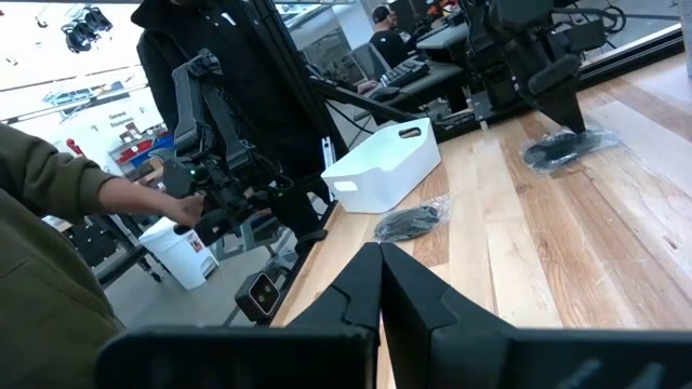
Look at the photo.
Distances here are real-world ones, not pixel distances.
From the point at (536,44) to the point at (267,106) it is 0.993 meters.
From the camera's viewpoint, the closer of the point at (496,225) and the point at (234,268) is the point at (496,225).
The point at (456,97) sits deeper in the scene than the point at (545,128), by 0.512 meters.
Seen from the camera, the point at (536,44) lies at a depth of 0.448 meters.
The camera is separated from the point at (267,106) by 1.277 meters.
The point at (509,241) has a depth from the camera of 0.368 meters.
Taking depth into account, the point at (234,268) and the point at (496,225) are 2.806 meters apart.
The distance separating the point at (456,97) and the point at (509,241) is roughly 0.809 meters.
